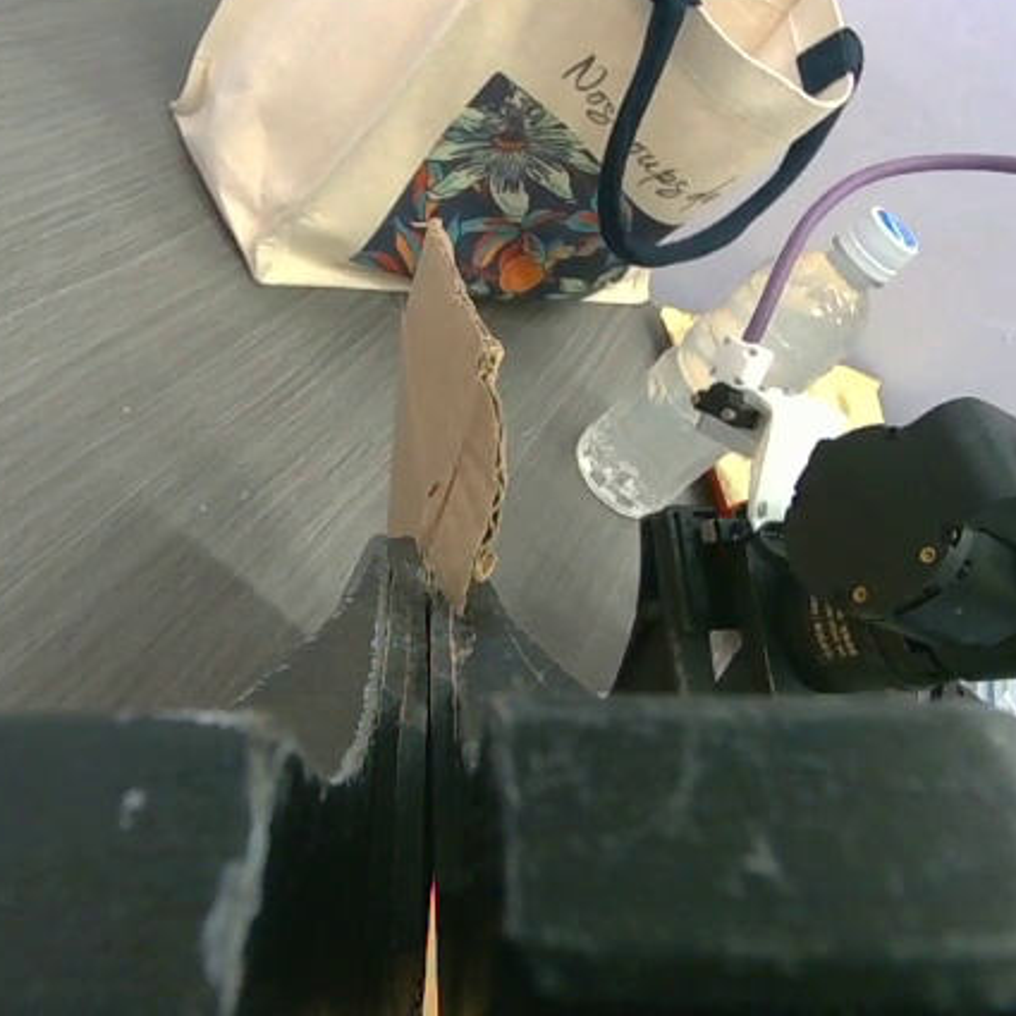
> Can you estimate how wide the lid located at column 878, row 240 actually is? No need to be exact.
Approximately 3 centimeters.
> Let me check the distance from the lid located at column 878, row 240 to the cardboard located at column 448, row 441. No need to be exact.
Approximately 37 centimeters.
